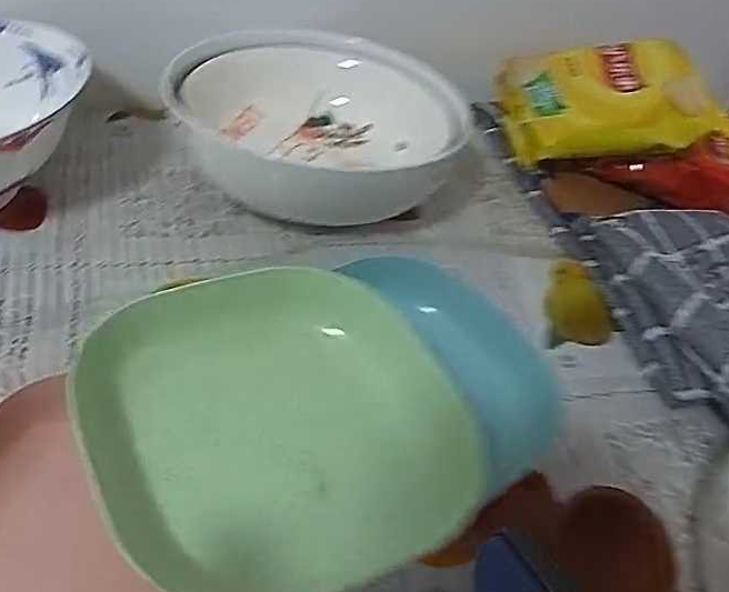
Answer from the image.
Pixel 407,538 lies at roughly 22.7 cm from the camera.
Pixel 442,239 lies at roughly 44.3 cm from the camera.
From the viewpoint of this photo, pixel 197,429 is 26.0 cm away.
